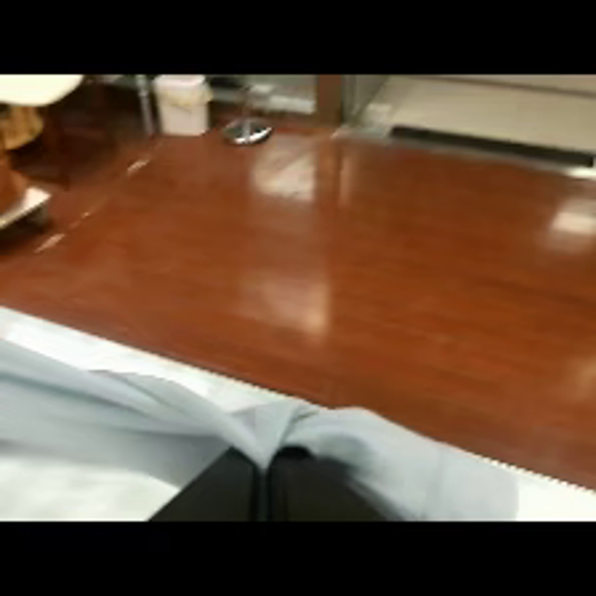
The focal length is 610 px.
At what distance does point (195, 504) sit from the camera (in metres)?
0.137
